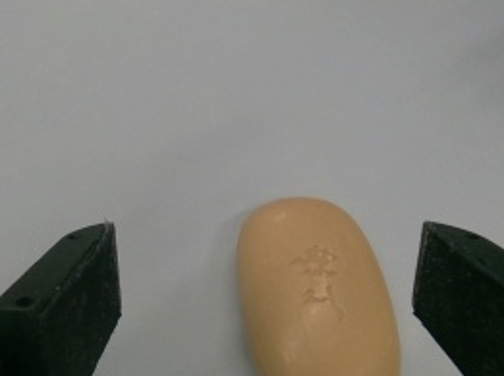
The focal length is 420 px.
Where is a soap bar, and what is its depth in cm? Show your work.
Location: (315, 305)
Opposite edges: (246, 324), (387, 296)
Span in pixels = √((387 - 246)² + (324 - 296)²) = 144 px
Physical span ≈ 5.4 cm
Distance = focal length × physical span / span in pixels = 420 × 5.4 / 144 = 15.8 cm
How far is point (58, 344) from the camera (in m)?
0.070
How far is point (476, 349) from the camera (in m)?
0.079
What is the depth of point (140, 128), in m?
0.229
